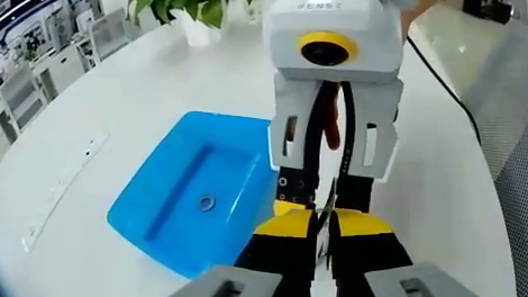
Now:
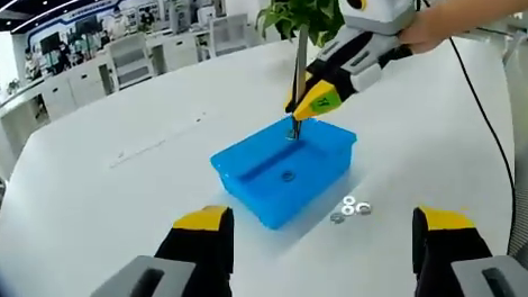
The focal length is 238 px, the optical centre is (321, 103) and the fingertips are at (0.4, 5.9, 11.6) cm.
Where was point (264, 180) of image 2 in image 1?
[177, 221]
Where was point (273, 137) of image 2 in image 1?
[174, 153]
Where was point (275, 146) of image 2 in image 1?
[180, 165]
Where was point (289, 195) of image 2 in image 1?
[213, 231]
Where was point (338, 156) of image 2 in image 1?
[257, 153]
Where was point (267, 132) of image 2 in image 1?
[166, 147]
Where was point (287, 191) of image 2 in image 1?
[209, 227]
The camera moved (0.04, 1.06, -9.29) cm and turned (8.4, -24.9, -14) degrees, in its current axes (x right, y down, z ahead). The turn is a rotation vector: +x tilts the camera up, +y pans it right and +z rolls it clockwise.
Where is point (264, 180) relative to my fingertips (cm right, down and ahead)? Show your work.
Match in image 1: (177, 221)
Lens distortion: too large to triangulate
Depth by eye ≈ 31.3 cm
Right of the camera ≈ -8.0 cm
Down from the camera ≈ 10.7 cm
Offset = (right, down, depth) − fingertips = (-8.0, 10.7, 31.3) − (0.4, 5.9, 11.6) = (-8.4, 4.8, 19.7) cm
Between the fingers? no
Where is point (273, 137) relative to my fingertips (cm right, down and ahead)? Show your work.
Match in image 1: (174, 153)
Lens distortion: significant, but it mostly cancels in the depth
Corrected for the turn = (174, 153) rotated by (-8.4, 24.9, 14) degrees = (279, 159)
Parallax in y = 159 − 137 = 22 px
Pixels from centre = 159 − 103 = 56 px
Depth = (focal length × move down − pixels from centre × move ahead) / parallax = (238 × 1.06 − 56 × (-9.29)) / 22 = (252.28 − (-520.24)) / 22 = 772.52 / 22 = 35.1 cm
Right of the camera ≈ -7.3 cm
Down from the camera ≈ 5.1 cm
Offset = (right, down, depth) − fingertips = (-7.3, 5.1, 35.1) − (0.4, 5.9, 11.6) = (-7.7, -0.8, 23.5) cm
Between the fingers? no
